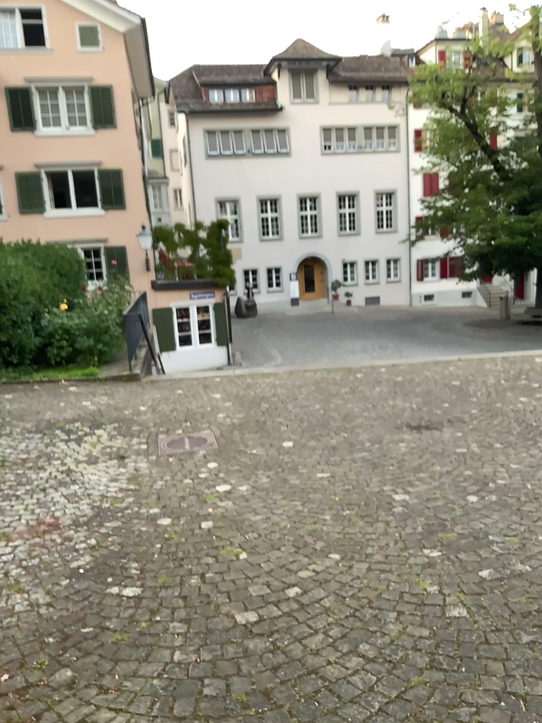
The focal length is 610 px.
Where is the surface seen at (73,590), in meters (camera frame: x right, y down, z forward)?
(-1.04, 1.20, 3.16)

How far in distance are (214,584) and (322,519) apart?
39.3 inches

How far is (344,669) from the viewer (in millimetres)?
2422

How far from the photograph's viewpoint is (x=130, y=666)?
2510mm

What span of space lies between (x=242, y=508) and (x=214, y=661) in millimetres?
1718

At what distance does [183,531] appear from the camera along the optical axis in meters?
3.90

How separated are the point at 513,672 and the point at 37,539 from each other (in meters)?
2.84

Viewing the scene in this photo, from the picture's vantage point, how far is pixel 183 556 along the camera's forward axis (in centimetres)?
352

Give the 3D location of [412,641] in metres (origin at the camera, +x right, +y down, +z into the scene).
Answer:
(0.59, 1.19, 2.56)

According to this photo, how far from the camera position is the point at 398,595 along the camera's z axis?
2.93 meters

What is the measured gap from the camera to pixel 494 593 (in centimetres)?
290

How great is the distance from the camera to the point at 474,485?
4348 millimetres

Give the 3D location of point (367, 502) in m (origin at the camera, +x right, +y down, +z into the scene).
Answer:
(0.65, 0.99, 4.18)

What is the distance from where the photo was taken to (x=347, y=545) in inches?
139

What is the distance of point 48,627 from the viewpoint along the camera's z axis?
2.83 m
